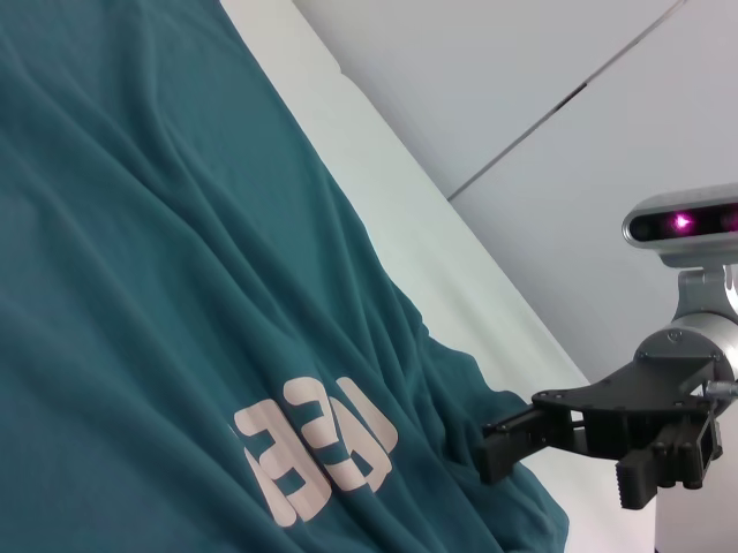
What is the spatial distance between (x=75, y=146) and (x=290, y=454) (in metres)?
0.167

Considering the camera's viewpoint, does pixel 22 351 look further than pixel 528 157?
No

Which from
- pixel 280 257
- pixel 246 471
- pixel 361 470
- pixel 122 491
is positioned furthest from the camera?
pixel 280 257

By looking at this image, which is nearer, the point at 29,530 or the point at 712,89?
the point at 29,530

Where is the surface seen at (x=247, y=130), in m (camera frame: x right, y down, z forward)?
(-0.081, -0.108, 0.502)

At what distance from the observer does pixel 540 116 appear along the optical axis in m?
0.831

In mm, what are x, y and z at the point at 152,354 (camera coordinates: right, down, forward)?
(-83, 29, 280)

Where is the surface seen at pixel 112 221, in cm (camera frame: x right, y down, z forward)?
(-11.0, -2.7, 31.3)

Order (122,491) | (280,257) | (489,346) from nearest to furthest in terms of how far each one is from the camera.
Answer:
(122,491) → (280,257) → (489,346)

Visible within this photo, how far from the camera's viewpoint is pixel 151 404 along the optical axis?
26.6 centimetres

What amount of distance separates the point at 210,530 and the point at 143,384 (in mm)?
61

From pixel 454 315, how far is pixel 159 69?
0.307m

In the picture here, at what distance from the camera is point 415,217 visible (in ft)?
2.301

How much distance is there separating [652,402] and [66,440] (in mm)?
261

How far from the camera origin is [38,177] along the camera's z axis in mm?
298

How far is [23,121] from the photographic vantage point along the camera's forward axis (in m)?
0.304

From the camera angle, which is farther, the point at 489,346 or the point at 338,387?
the point at 489,346

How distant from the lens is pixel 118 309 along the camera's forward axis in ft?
0.926

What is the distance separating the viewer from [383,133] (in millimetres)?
823

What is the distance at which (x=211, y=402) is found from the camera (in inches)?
11.37

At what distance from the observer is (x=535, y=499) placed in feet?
1.471

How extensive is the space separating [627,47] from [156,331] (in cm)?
67.6

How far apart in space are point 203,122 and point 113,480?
0.278 m
